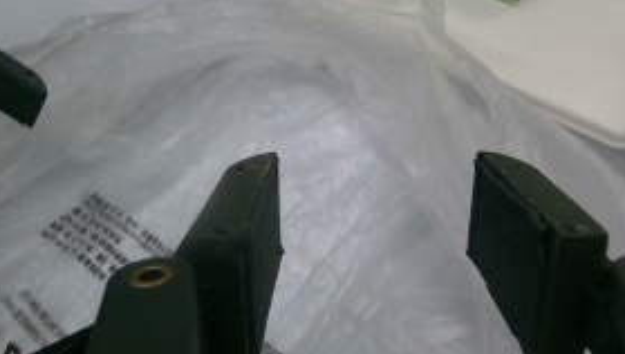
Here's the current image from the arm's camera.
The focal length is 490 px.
[request] Please report the distance between the lens and the spot at [274, 117].
[reply] 24.8 cm
[request] 7.7 cm: is the spot at [449, 258] farther than that from the camera?
[reply] Yes
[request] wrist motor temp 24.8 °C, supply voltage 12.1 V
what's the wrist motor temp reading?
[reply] 24.8 °C
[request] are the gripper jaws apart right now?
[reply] Yes, there's a clear gap between them.
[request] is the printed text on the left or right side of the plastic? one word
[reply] Left
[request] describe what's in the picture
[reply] Dark gripper jaws are open over a crumpled, translucent plastic bag with printed text on it, with a smooth white surface at the upper right.
[request] depth of the bag at pixel [375, 245]
[reply] 20.1 cm
